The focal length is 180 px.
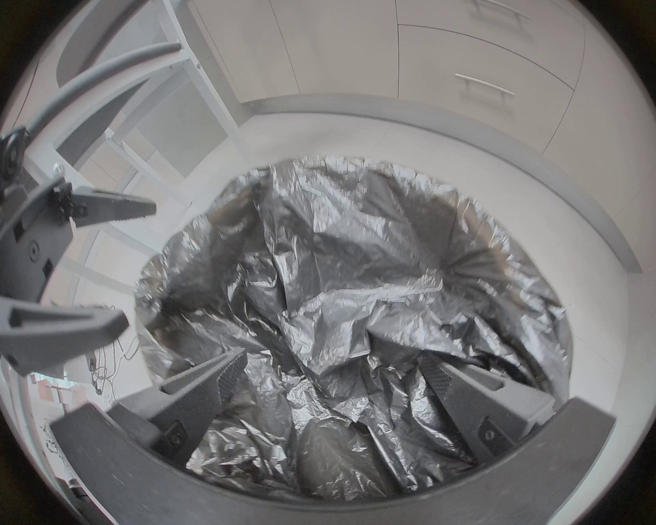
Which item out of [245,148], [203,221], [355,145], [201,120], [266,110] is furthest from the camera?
[266,110]

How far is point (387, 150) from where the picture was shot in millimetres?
459

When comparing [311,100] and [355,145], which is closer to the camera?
[355,145]

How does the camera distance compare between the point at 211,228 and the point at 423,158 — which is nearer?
the point at 211,228

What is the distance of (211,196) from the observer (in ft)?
1.81

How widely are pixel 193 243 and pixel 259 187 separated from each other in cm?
5.1

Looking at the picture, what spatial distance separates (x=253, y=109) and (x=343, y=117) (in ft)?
1.87

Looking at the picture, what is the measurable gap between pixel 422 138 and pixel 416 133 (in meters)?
0.04

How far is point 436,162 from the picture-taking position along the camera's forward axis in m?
0.41

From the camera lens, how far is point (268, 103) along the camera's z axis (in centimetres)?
67.8

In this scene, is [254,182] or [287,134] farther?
[287,134]

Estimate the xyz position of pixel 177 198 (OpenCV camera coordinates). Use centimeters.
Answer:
(-55.5, -23.6, 51.2)

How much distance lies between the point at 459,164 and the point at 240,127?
1.02 meters

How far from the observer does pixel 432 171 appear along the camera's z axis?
1.311ft

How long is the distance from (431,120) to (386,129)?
0.16 meters

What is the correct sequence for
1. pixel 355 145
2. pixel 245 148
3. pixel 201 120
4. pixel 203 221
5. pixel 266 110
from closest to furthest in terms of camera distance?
pixel 203 221
pixel 245 148
pixel 355 145
pixel 201 120
pixel 266 110

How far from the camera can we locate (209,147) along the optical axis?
0.69 metres

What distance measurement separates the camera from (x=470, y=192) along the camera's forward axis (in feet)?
1.17

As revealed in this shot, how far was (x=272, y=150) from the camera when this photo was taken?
573 mm

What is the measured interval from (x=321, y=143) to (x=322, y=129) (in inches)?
4.01

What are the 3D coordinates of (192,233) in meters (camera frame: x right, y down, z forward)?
(-0.078, -0.017, 0.086)

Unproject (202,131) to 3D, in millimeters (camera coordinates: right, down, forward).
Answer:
(-593, -618, 606)

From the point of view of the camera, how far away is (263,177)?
9.5 cm
